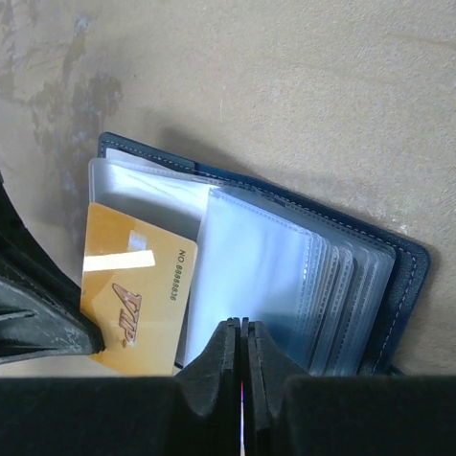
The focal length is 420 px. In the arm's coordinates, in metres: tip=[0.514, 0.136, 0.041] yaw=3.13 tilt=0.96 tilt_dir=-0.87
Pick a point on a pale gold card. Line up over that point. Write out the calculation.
Pale gold card: pixel (138, 258)
Spot straight below the gripper: (291, 320)
Offset right in the image ≈ -0.053 m
Offset up in the image ≈ 0.024 m
Image right, in the arm's axes = (cos(yaw), sin(yaw)) = (cos(3.13), sin(3.13)) = (-1.000, 0.012)
Image up, in the arm's axes = (-sin(yaw), cos(yaw)) = (-0.012, -1.000)
Move = offset right × image right + offset up × image up = -0.053 × (-1.000, 0.012) + 0.024 × (-0.012, -1.000) = (0.053, -0.025) m
New position = tip + move = (0.514, 0.136) + (0.053, -0.025) = (0.567, 0.111) m
Length of the move = √(0.053² + (-0.025)²) = 0.059 m
Already lined up (within 0.02 m)? 0.059 ≥ 0.02, so no
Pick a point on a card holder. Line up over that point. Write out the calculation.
Card holder: pixel (412, 263)
Spot straight below the gripper: (291, 320)
Offset right in the image ≈ 0.050 m
Offset up in the image ≈ 0.029 m
Image right, in the arm's axes = (cos(yaw), sin(yaw)) = (cos(3.13), sin(3.13)) = (-1.000, 0.012)
Image up, in the arm's axes = (-sin(yaw), cos(yaw)) = (-0.012, -1.000)
Move = offset right × image right + offset up × image up = 0.050 × (-1.000, 0.012) + 0.029 × (-0.012, -1.000) = (-0.050, -0.028) m
New position = tip + move = (0.514, 0.136) + (-0.050, -0.028) = (0.464, 0.108) m
Length of the move = √((-0.050)² + (-0.028)²) = 0.057 m
Already lined up (within 0.02 m)? 0.057 ≥ 0.02, so no
